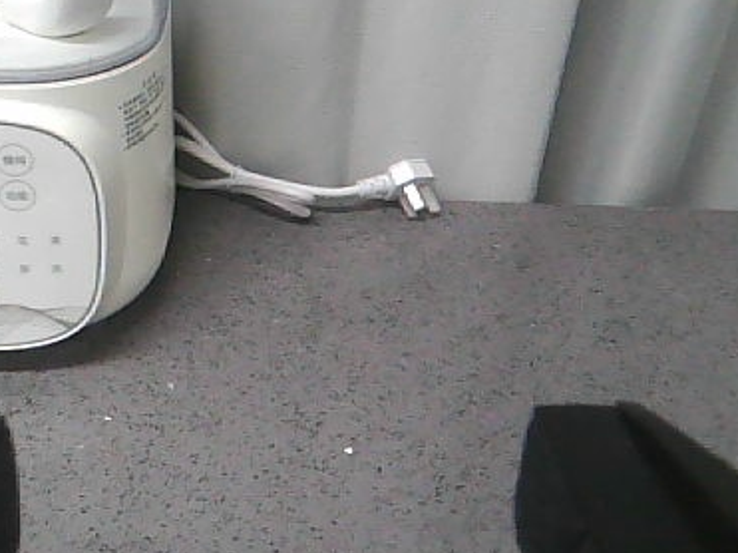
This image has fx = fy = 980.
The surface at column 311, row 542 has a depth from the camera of 45 centimeters.
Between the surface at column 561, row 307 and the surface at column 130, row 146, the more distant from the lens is the surface at column 561, row 307.
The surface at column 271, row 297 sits 58 centimeters from the camera.
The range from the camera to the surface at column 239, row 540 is 44 centimeters.
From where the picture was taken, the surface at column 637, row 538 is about 9 centimeters away.
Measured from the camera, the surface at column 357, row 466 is 49 centimeters away.
